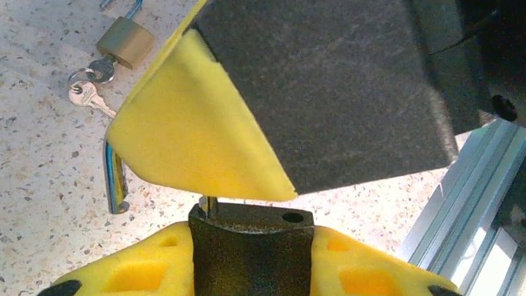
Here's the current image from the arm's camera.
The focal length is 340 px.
Pushing the silver key at 88,97 from its left side in the image, would it travel toward the edge or the middle of the photo?
Answer: The middle
If the gripper visits the brass padlock at 127,41 and then comes home, is the homeward part of the trip rightward as seen from the wrist camera?
Answer: Yes
In a left-to-right scan of the image, is the silver key at 88,97 met before or after the midpoint?
Answer: Before
